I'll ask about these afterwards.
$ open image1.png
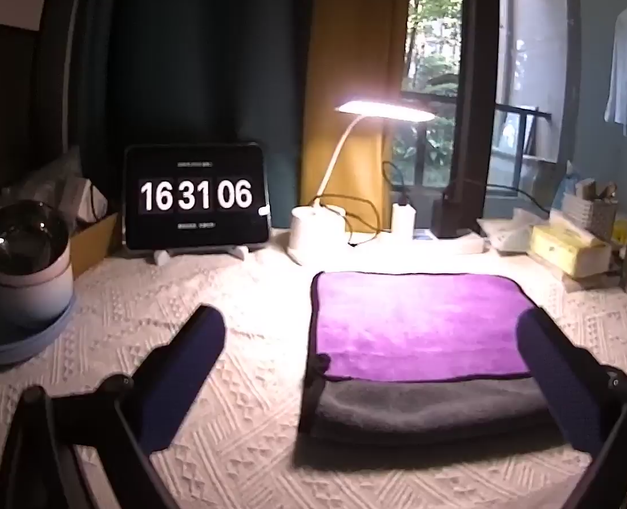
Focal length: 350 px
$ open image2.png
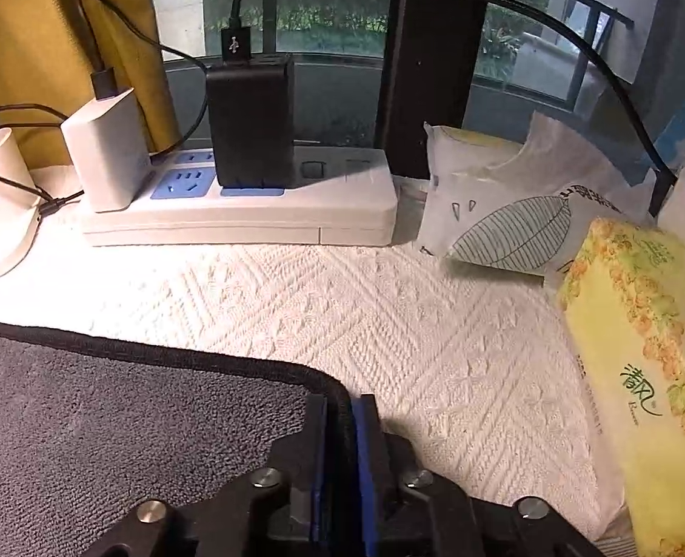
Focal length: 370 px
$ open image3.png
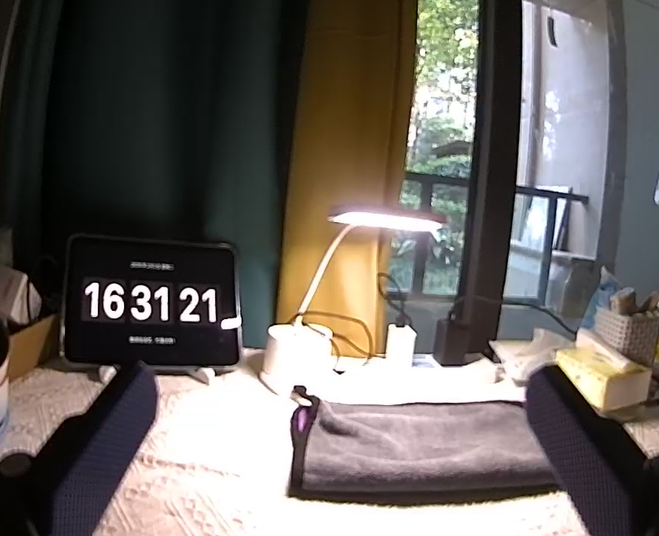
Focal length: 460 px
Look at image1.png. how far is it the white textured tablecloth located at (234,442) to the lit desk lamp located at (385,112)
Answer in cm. About 41.3 cm.
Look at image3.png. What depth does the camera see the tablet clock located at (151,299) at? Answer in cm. About 60.3 cm.
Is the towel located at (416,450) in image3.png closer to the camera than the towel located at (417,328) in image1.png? No.
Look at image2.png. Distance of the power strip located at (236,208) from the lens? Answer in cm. About 18.6 cm.
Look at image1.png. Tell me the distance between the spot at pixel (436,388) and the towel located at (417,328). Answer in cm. About 10.9 cm.
